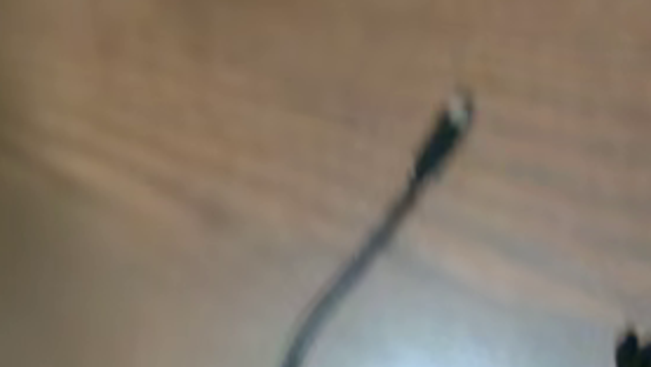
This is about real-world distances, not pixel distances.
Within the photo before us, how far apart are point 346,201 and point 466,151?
0.170 feet

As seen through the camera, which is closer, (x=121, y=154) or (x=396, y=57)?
(x=396, y=57)

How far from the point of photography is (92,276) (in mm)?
358

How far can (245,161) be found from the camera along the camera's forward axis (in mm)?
325

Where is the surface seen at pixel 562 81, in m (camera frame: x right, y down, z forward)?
(0.084, -0.037, 0.277)

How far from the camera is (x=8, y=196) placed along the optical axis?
377 millimetres

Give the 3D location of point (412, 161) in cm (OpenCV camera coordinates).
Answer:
(3.3, -0.9, 29.8)

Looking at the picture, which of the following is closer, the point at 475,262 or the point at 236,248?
the point at 475,262

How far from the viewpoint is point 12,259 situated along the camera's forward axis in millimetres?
377

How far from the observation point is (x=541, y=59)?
0.279m

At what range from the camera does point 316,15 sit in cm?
31.1

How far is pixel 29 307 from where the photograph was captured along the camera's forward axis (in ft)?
1.228

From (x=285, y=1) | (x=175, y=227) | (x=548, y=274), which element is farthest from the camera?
(x=175, y=227)

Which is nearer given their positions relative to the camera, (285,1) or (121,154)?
(285,1)

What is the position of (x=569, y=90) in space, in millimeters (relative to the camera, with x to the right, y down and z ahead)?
(86, -33, 276)

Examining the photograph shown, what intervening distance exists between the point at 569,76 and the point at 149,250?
194 millimetres

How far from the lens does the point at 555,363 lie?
11.09 inches

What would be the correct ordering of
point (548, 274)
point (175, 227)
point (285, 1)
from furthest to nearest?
point (175, 227), point (285, 1), point (548, 274)

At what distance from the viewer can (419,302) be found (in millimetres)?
300

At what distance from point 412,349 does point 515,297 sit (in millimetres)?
45

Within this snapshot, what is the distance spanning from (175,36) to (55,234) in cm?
11.5

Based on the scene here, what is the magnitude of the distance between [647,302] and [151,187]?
20.7 centimetres

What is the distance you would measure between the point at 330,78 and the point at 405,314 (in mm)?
98
